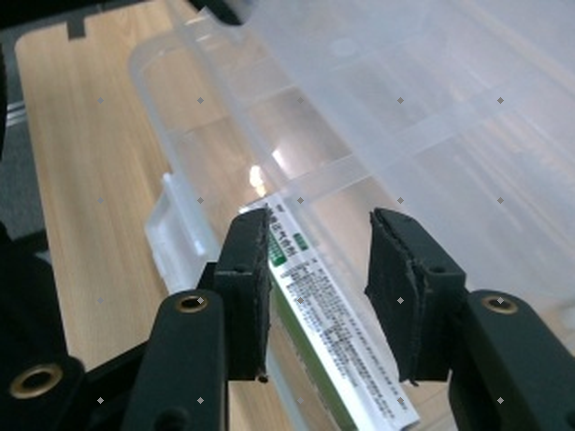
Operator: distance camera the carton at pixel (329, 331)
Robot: I'd estimate 0.190 m.
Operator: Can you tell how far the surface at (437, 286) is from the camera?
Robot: 0.073 m from the camera.
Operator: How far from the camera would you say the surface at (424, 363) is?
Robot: About 0.079 m from the camera.
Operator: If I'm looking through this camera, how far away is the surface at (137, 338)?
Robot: I'd say 0.283 m.
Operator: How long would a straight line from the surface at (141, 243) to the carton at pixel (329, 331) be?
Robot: Roughly 0.197 m.
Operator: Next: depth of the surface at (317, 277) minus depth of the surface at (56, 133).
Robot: -0.180 m.
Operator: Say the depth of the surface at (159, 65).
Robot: It's about 0.318 m away.
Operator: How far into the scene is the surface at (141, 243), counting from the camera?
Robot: Its depth is about 0.323 m.
